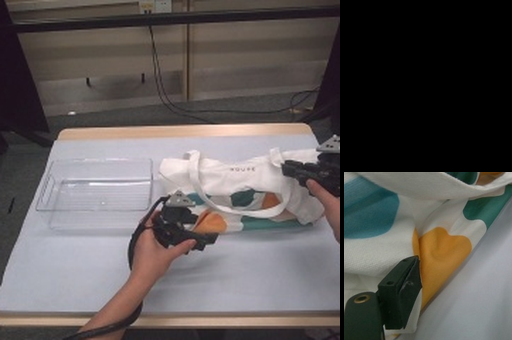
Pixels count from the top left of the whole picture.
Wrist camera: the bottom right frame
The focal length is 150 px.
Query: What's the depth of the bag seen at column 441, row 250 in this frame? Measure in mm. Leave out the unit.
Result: 141
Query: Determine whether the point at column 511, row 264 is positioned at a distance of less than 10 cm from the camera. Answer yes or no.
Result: No.
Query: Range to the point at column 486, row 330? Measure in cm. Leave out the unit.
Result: 12.9
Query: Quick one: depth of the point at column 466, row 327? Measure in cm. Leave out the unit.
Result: 12.9
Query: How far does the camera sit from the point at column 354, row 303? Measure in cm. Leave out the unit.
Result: 6.6
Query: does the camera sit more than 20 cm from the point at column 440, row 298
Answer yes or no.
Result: No.
